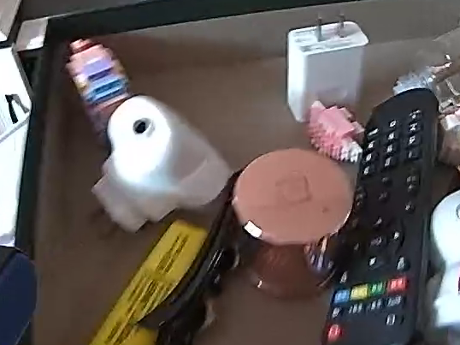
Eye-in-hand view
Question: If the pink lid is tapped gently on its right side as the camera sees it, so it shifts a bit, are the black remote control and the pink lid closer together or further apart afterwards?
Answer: further apart

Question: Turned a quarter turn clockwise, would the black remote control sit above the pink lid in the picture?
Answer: no

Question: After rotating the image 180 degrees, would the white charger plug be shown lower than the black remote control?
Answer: yes

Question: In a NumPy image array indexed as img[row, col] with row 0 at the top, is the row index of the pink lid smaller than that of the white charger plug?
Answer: no

